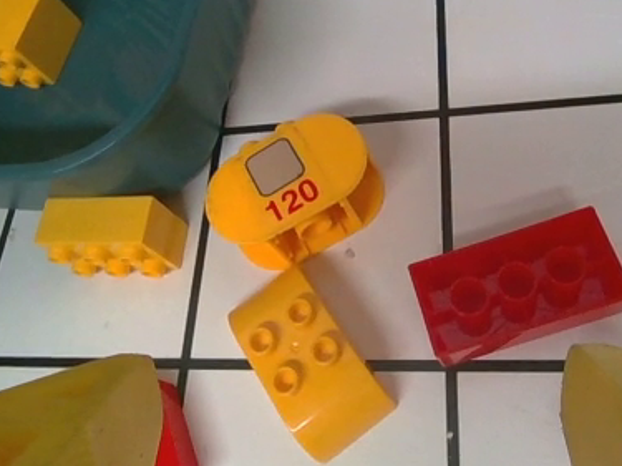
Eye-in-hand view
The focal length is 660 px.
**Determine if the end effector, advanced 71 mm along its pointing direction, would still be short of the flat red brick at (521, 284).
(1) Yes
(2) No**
1

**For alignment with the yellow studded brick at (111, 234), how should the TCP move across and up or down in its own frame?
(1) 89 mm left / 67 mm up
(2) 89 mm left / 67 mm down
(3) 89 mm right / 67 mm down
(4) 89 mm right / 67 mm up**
2

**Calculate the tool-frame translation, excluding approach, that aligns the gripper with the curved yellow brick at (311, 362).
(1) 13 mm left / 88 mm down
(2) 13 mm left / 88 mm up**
1

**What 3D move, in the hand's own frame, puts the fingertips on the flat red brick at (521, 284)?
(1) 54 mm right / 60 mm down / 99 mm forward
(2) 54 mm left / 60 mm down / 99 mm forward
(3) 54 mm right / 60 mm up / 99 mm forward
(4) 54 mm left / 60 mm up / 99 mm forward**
1

